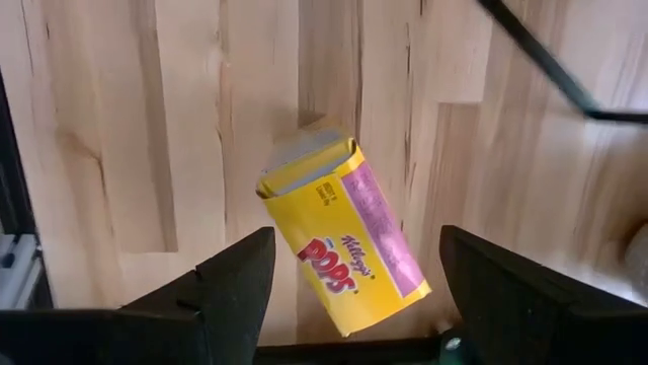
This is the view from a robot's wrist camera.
Q1. What's the 3D distance the spot at (241, 249) to the spot at (117, 258)? Measure in cm. Answer in a sentence.
A1. Measured point to point, the spot at (241, 249) and the spot at (117, 258) are 20.6 centimeters apart.

Q2. Please report the distance between the lens and the spot at (529, 279). Measure in cm. Answer in a sentence.
A2. The estimated depth of the spot at (529, 279) from the camera is 6.9 centimeters.

Q3. Compare the depth of the spot at (241, 249) and the spot at (117, 258). Which is farther? Answer in a sentence.
A3. Of the spot at (241, 249) and the spot at (117, 258), the one with the larger depth is the spot at (117, 258).

Q4. Tell me if the spot at (316, 186) is farther away than the spot at (387, 349).
A4. No.

Q5. Is the gap between the camera and the spot at (60, 161) smaller than 30 centimeters?
A5. Yes.

Q6. distance from camera to the spot at (279, 301)? Measure in cm. Answer in a sentence.
A6. The photo places the spot at (279, 301) at a depth of 25.9 centimeters.

Q7. Please determine how far apart the spot at (316, 186) and the spot at (387, 349) are. Measure in cm. Answer in a sentence.
A7. A straight line from the spot at (316, 186) to the spot at (387, 349) would be 21.5 centimeters long.

